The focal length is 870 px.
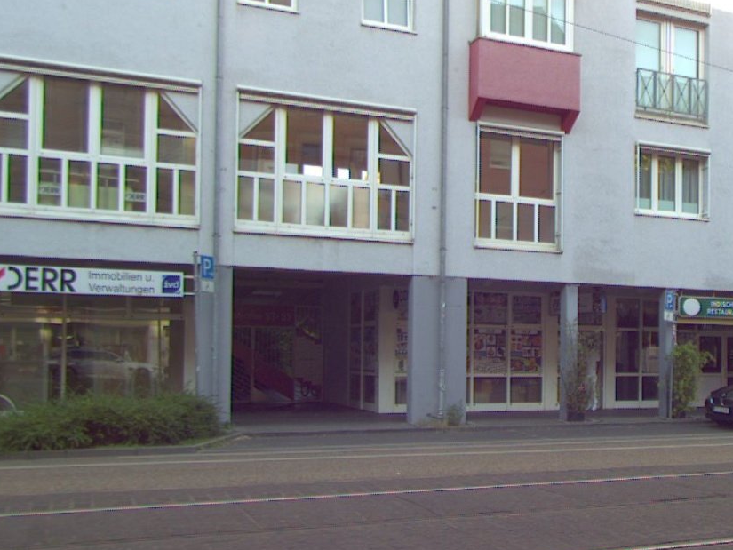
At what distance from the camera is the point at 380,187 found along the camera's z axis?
61.1 ft

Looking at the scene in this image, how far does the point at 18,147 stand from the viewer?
54.3ft

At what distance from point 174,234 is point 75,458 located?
15.9ft

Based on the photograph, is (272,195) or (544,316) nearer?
(272,195)

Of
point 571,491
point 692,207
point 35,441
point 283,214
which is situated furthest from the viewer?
point 692,207

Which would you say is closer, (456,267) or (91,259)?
(91,259)

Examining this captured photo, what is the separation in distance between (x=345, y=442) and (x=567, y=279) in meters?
6.88

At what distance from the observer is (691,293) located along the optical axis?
2088 cm

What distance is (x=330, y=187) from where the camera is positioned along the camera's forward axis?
60.5ft

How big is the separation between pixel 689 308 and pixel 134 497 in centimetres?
1578

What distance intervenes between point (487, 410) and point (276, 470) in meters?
10.9

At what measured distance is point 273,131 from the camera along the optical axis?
18.0 m

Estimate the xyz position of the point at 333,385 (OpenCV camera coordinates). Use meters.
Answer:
(-0.87, 2.99, 24.87)

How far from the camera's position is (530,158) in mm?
22690

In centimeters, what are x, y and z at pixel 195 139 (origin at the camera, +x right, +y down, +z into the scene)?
(-318, -244, 1746)

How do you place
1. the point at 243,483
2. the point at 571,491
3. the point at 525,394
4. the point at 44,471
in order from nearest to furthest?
1. the point at 571,491
2. the point at 243,483
3. the point at 44,471
4. the point at 525,394

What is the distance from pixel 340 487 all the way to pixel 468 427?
9420 millimetres

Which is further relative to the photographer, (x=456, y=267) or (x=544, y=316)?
(x=544, y=316)

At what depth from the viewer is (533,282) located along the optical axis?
22.7m

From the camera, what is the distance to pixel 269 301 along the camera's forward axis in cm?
3030

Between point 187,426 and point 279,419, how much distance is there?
4.16 metres

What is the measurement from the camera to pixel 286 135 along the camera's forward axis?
69.2 ft

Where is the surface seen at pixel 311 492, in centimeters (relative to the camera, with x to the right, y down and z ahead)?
(-54, 211, 885)
